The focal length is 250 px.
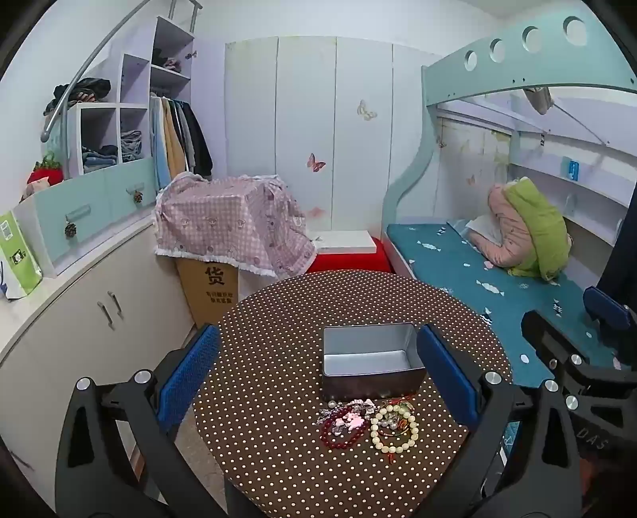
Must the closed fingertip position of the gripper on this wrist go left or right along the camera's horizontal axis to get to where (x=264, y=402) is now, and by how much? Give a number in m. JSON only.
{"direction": "left", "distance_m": 0.076}

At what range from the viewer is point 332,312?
1.599ft

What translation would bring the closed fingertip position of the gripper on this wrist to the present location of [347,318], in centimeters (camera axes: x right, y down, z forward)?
(5.8, 8.8, 34.0)

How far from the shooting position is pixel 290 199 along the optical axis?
1421mm

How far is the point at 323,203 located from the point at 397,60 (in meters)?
1.210

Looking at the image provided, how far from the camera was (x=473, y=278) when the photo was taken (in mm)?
1084

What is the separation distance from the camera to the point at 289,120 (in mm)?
1444

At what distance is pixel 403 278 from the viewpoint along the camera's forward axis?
1.954 feet

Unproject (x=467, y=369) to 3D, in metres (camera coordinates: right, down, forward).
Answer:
(0.051, 0.039, 0.066)

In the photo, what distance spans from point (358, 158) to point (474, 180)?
96.0 centimetres

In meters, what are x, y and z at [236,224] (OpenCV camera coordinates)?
(-0.348, -0.138, 0.997)

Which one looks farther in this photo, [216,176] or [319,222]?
[319,222]

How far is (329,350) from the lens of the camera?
0.378 metres

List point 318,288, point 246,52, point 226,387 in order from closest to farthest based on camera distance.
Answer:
point 226,387, point 318,288, point 246,52

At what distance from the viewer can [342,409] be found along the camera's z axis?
0.941ft

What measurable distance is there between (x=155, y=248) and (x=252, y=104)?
3.657 feet

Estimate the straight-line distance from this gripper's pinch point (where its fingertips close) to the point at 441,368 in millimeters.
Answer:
71

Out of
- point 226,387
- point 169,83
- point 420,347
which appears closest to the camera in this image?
point 420,347

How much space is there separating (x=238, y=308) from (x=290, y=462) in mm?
344

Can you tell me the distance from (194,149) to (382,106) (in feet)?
4.144

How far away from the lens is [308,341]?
41.8 cm

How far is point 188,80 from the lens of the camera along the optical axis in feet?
3.836

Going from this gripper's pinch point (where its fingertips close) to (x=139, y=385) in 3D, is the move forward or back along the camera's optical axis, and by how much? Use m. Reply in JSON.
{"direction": "back", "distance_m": 0.075}

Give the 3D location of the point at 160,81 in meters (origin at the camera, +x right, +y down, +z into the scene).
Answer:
(-0.987, -1.091, 0.987)

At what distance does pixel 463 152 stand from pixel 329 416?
1.911 meters
